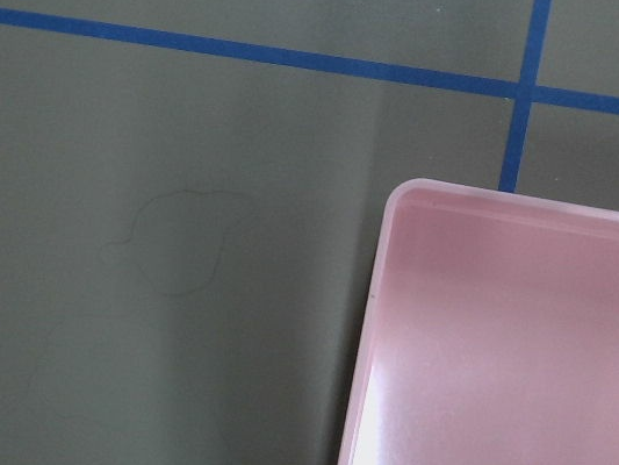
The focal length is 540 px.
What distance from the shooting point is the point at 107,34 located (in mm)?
340

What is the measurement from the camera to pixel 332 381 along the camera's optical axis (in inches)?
13.66

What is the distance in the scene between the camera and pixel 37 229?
1.160ft

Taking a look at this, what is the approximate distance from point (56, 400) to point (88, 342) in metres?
0.05

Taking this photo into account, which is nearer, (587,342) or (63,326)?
(587,342)

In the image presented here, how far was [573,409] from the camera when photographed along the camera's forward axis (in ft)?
1.10

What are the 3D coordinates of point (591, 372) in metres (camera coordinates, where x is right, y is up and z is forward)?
(0.172, -0.085, 0.333)

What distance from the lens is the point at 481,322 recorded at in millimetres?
335

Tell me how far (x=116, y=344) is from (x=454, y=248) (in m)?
0.23

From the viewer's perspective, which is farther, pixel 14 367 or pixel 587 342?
pixel 14 367

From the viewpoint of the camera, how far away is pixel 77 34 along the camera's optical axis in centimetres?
34.1

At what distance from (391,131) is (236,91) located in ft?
0.33

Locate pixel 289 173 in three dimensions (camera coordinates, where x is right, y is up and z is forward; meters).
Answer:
(-0.013, 0.037, 0.339)

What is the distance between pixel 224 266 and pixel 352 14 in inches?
7.00

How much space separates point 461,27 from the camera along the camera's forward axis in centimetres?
32.5

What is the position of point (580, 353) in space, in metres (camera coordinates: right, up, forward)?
(0.164, -0.074, 0.332)

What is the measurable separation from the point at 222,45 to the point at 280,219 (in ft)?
0.38

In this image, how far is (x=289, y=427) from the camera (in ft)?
1.15

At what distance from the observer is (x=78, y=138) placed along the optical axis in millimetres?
347

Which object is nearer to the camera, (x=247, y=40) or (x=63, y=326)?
(x=247, y=40)

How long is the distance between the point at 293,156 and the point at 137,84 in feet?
0.36
